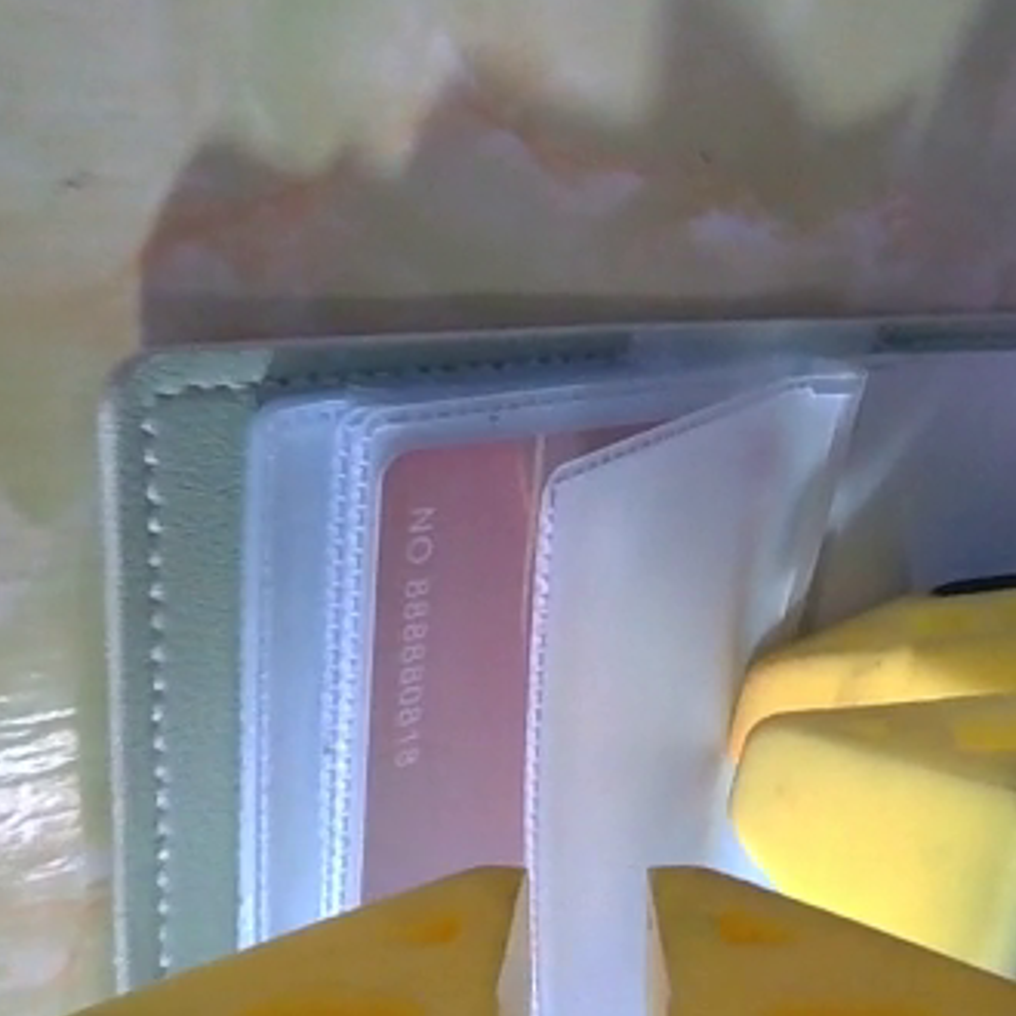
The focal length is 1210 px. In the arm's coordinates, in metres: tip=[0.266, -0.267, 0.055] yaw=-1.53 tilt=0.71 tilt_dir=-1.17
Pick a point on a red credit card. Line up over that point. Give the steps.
Red credit card: at (457, 691)
Where the gripper would land: (372, 695)
Error right in the picture ~ 0.010 m
Error up in the picture ~ -0.002 m
Picture right, in the arm's axes = (cos(yaw), sin(yaw)) = (cos(-1.53), sin(-1.53)) = (0.041, -0.999)
Picture up, in the arm's axes = (-sin(yaw), cos(yaw)) = (0.999, 0.041)
Move = error right * picture right + error up * picture up = 0.010 * (0.041, -0.999) + (-0.002) * (0.999, 0.041) = (-0.002, -0.010) m
New position = tip + move = (0.266, -0.267) + (-0.002, -0.010) = (0.264, -0.277) m
Distance to move = sqrt((-0.002)**2 + (-0.010)**2) = 0.010 m
Lined up before moving (within 0.02 m)? 0.010 < 0.02, so yes
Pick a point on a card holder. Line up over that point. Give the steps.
Card holder: at (170, 663)
Where the gripper would land: (372, 695)
Error right in the picture ~ -0.019 m
Error up in the picture ~ 0.007 m
Picture right, in the arm's axes = (cos(yaw), sin(yaw)) = (cos(-1.53), sin(-1.53)) = (0.041, -0.999)
Picture up, in the arm's axes = (-sin(yaw), cos(yaw)) = (0.999, 0.041)
Move = error right * picture right + error up * picture up = -0.019 * (0.041, -0.999) + 0.007 * (0.999, 0.041) = (0.006, 0.019) m
New position = tip + move = (0.266, -0.267) + (0.006, 0.019) = (0.272, -0.248) m
Distance to move = sqrt(0.006**2 + 0.019**2) = 0.01992 m
Lined up before moving (within 0.02 m)? 0.01992 < 0.02, so yes
